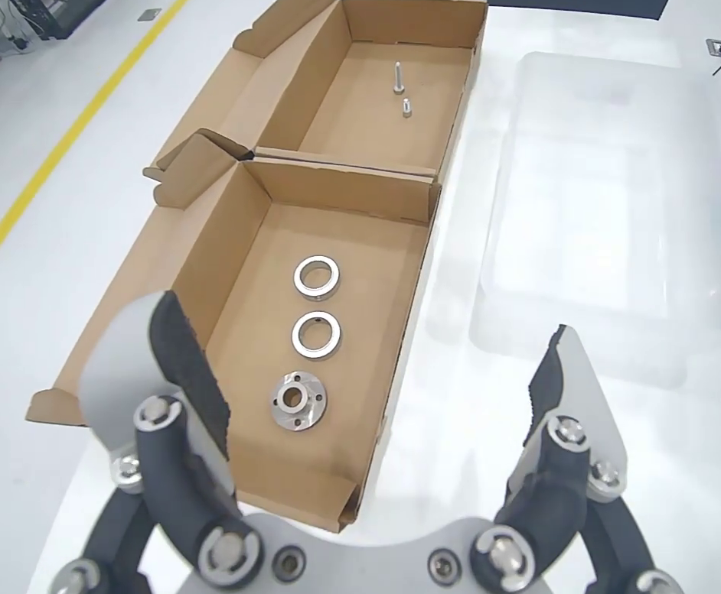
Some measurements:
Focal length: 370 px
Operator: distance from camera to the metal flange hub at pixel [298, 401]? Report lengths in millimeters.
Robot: 356 mm.
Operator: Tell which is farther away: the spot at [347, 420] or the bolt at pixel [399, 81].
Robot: It's the bolt at pixel [399, 81].
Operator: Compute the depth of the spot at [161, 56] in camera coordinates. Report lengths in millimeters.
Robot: Close to 1916 mm.
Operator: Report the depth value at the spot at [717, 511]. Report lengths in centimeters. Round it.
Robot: About 26 cm.
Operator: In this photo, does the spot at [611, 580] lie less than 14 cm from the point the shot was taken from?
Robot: Yes
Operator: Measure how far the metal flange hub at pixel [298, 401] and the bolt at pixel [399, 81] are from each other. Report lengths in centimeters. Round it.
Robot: About 45 cm.
